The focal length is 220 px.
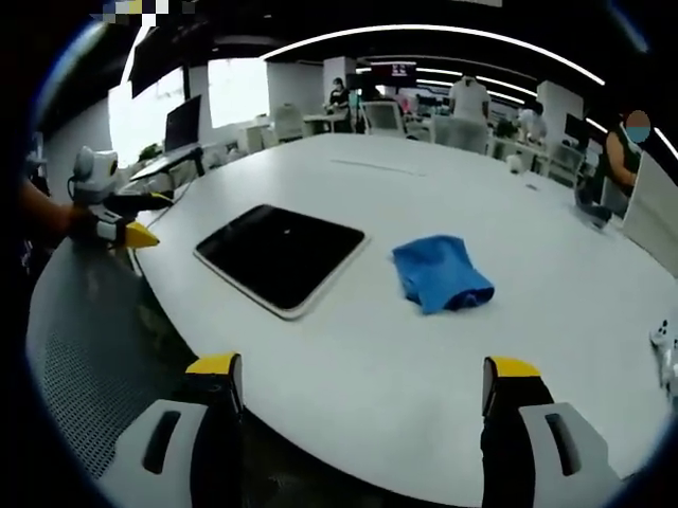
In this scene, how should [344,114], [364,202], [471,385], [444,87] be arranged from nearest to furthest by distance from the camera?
[471,385] < [364,202] < [344,114] < [444,87]

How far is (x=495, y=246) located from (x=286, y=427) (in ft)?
1.124

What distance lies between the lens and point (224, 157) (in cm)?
389.5

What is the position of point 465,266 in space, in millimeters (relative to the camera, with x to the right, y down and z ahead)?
(125, 8, 226)

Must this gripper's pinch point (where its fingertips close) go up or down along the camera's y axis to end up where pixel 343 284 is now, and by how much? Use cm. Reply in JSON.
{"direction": "up", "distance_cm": 2.9}

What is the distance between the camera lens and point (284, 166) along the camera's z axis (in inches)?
24.37

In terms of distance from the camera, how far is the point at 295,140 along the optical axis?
3131mm

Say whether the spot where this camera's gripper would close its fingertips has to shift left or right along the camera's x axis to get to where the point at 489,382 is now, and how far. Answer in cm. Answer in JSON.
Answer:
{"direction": "right", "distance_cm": 5.3}

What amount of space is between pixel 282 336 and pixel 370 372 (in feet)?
0.275

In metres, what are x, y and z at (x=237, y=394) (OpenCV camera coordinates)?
(-0.053, 0.062, 0.079)

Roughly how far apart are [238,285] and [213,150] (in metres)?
5.163

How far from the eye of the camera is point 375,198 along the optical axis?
1.332 feet

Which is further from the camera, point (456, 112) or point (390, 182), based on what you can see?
point (456, 112)

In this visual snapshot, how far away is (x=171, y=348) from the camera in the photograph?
162mm

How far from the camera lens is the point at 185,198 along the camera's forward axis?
49.4cm

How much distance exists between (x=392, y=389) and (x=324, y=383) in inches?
2.06

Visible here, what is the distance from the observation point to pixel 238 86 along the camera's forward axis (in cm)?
349.8

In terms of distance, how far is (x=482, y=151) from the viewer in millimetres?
1431

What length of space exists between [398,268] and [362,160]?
1.634 feet

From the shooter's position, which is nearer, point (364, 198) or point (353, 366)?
point (353, 366)

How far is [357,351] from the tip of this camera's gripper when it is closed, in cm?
5.3

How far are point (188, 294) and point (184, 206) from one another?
1.196 feet

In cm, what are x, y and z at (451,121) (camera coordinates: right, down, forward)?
(75.9, -106.0, 135.2)

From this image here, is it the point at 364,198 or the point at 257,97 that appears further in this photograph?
the point at 257,97

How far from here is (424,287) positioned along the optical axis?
0.213 m

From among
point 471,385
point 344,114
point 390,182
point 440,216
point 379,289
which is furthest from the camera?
point 344,114

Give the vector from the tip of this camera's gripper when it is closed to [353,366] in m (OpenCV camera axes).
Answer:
(-0.011, 0.031, 0.037)
